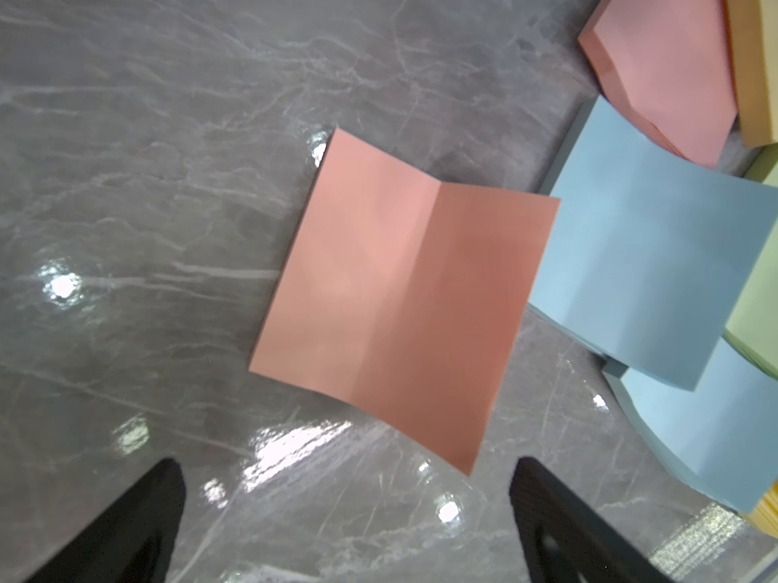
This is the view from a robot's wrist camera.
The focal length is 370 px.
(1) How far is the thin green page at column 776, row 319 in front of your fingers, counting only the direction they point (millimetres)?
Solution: 73
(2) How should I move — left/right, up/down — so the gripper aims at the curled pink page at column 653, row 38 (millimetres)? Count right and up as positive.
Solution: (115, 99)
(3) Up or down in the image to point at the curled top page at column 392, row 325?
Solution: up
